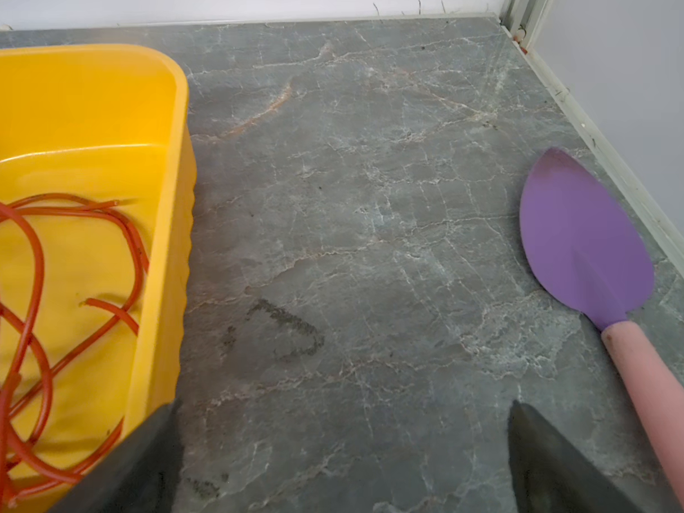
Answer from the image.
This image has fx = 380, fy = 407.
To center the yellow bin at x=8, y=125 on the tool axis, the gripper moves 0.199 metres left and 0.027 metres up.
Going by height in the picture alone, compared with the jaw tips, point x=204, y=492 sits lower.
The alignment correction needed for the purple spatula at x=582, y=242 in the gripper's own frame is 0.139 metres right and 0.026 metres down.
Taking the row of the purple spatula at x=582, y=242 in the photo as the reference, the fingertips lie below it.
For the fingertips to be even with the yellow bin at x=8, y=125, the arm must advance 0.165 metres.
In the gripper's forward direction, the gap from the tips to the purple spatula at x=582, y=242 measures 0.122 metres.
